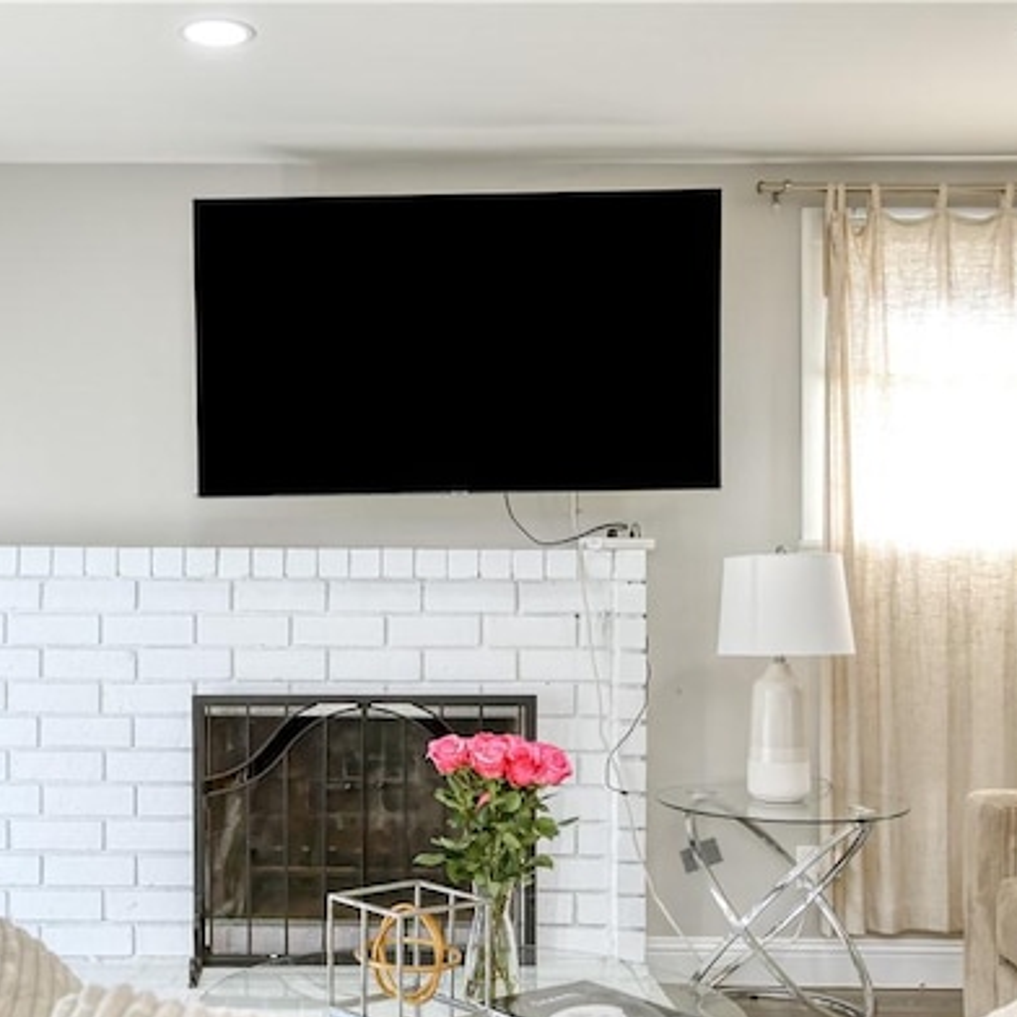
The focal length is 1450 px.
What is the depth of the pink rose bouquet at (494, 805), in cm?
239.3
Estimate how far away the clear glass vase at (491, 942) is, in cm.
237.9
